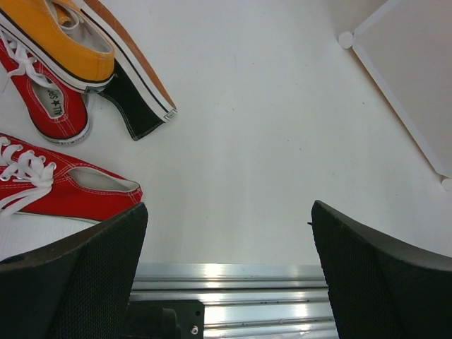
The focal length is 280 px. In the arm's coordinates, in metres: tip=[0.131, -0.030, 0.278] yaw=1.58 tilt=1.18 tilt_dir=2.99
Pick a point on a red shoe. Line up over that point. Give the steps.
Red shoe: at (43, 181)
Where the gripper would land: (162, 232)
Offset right in the picture ≈ -0.144 m
Offset up in the picture ≈ 0.050 m
Picture right, in the arm's axes = (cos(yaw), sin(yaw)) = (cos(1.58), sin(1.58)) = (-0.009, 1.000)
Picture up, in the arm's axes = (-sin(yaw), cos(yaw)) = (-1.000, -0.009)
Move = offset right * picture right + offset up * picture up = -0.144 * (-0.009, 1.000) + 0.050 * (-1.000, -0.009) = (-0.049, -0.144) m
New position = tip + move = (0.131, -0.030) + (-0.049, -0.144) = (0.082, -0.174) m
Distance to move = sqrt((-0.049)^2 + (-0.144)^2) = 0.152 m
Lined up before the move (within 0.02 m)? 0.152 >= 0.02, so no
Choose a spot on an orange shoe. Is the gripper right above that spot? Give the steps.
Orange shoe: at (74, 49)
Where the gripper would land: (162, 232)
Offset right in the picture ≈ -0.123 m
Offset up in the picture ≈ 0.195 m
Picture right, in the arm's axes = (cos(yaw), sin(yaw)) = (cos(1.58), sin(1.58)) = (-0.009, 1.000)
Picture up, in the arm's axes = (-sin(yaw), cos(yaw)) = (-1.000, -0.009)
Move = offset right * picture right + offset up * picture up = -0.123 * (-0.009, 1.000) + 0.195 * (-1.000, -0.009) = (-0.194, -0.125) m
New position = tip + move = (0.131, -0.030) + (-0.194, -0.125) = (-0.063, -0.155) m
Distance to move = sqrt((-0.194)^2 + (-0.125)^2) = 0.231 m
Lined up (within 0.02 m)? 0.231 >= 0.02, so no
